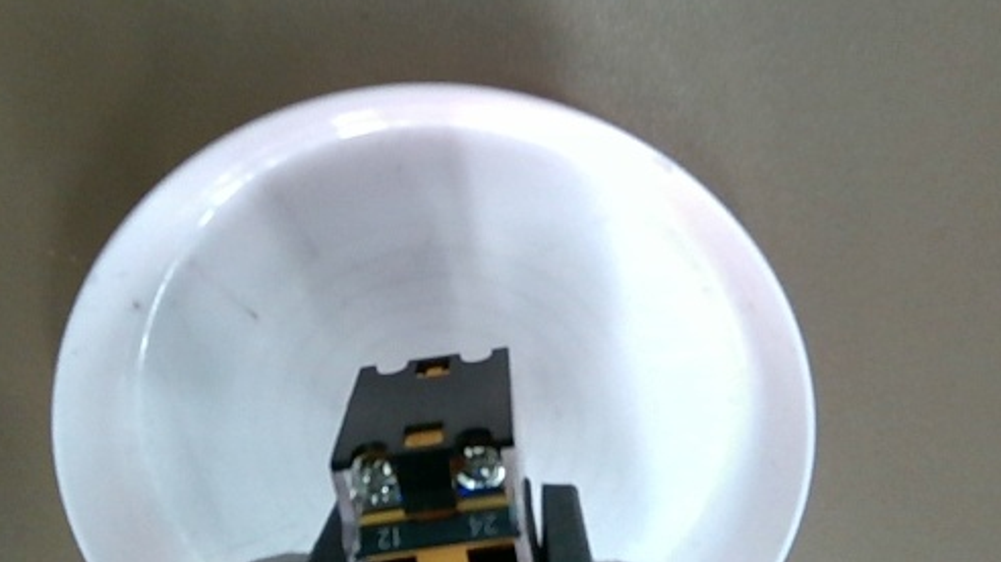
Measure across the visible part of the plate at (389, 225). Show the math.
Physical size ≈ 17.4 cm
Opposite edges: (62, 346), (802, 349)
Size in pixels = √((802 − 62)² + (349 − 346)²) = 740 px
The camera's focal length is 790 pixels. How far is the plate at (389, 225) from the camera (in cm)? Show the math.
Depth = focal length × physical size ÷ size in pixels = 790 × 17.4 ÷ 740 = 18.6 cm
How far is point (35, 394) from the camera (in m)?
0.20
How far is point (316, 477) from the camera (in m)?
0.21
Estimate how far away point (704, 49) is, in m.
0.19
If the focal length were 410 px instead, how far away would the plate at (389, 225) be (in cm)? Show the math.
Depth = focal length × physical size ÷ size in pixels = 410 × 17.4 ÷ 740 = 9.6 cm
